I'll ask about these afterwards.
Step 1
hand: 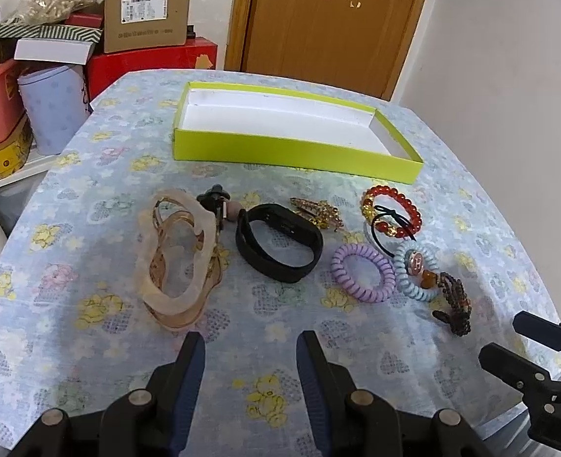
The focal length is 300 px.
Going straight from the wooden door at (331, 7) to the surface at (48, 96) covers 104 centimetres.
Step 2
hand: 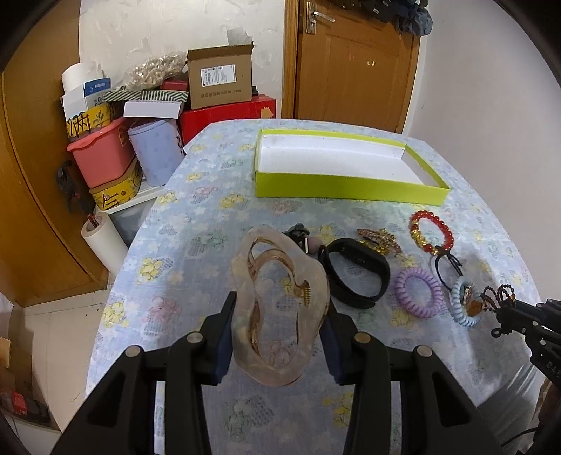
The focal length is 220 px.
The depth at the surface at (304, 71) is 78 centimetres.
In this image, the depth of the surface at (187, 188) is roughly 26 centimetres.
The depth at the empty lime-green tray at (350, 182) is 23 centimetres.
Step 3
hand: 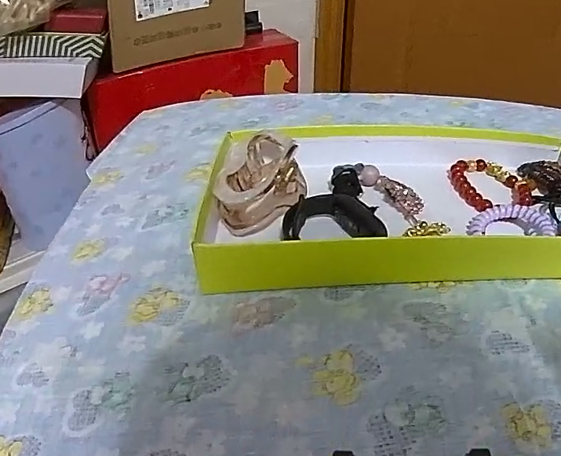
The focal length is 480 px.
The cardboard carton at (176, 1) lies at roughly 78 centimetres from the camera.
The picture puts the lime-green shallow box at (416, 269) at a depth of 25 centimetres.
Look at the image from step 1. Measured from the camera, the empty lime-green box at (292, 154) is 29 centimetres away.
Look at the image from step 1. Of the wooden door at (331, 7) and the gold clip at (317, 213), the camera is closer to the gold clip.
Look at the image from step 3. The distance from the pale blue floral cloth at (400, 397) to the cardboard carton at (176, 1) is 80 centimetres.
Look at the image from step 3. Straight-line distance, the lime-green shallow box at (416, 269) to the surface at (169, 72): 71 centimetres.
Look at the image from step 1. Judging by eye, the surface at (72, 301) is 15 centimetres from the camera.
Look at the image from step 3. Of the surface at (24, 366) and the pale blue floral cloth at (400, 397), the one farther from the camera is the surface at (24, 366).
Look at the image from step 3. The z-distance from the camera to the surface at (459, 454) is 17 centimetres.
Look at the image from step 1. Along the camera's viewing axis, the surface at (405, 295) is 22 centimetres out.
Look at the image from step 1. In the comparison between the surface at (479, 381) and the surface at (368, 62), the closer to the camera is the surface at (479, 381).
